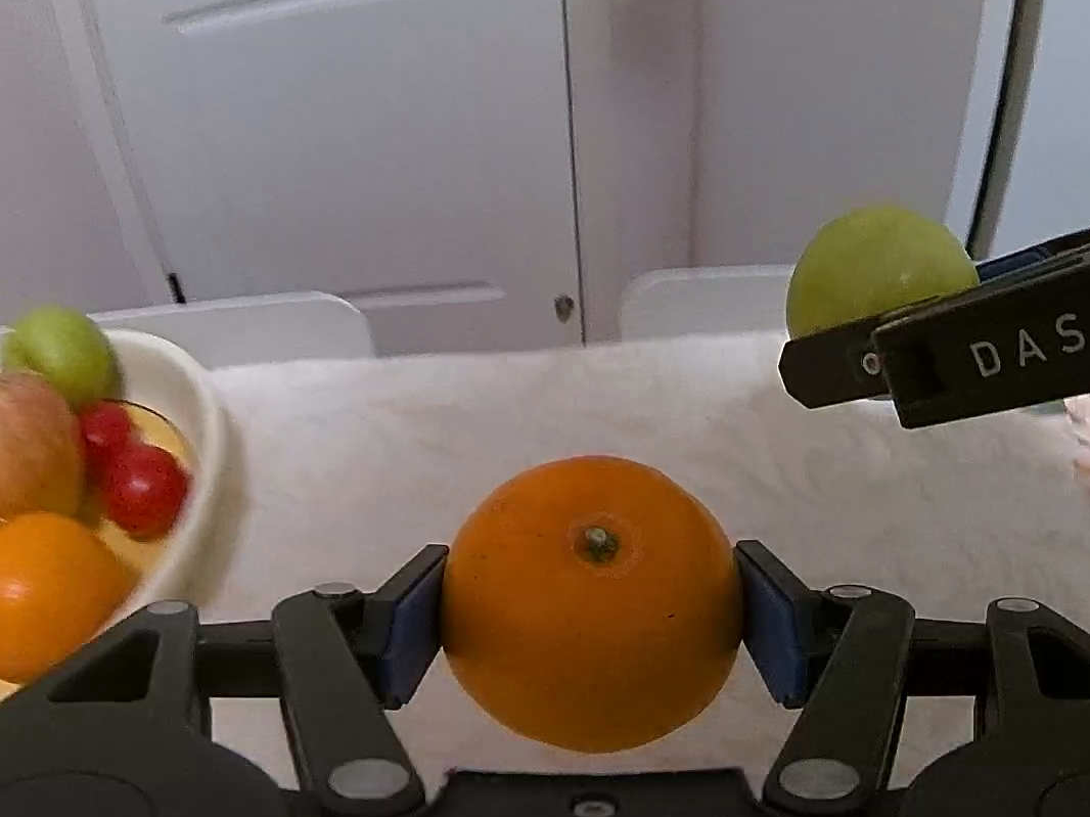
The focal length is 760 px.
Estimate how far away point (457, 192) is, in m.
1.209
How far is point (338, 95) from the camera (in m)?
1.083
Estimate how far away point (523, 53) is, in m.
1.059
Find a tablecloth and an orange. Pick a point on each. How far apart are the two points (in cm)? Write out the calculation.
Tablecloth: pixel (422, 435), depth ≈ 28.8 cm
Orange: pixel (591, 603), depth ≈ 11.6 cm
Offset across the image ≈ 6.7 cm
Depth offset = 28.8 − 11.6 = 17.2 cm
Distance = √(offset across the image² + depth offset²) = √(6.7² + 17.2²) = 18.5 cm
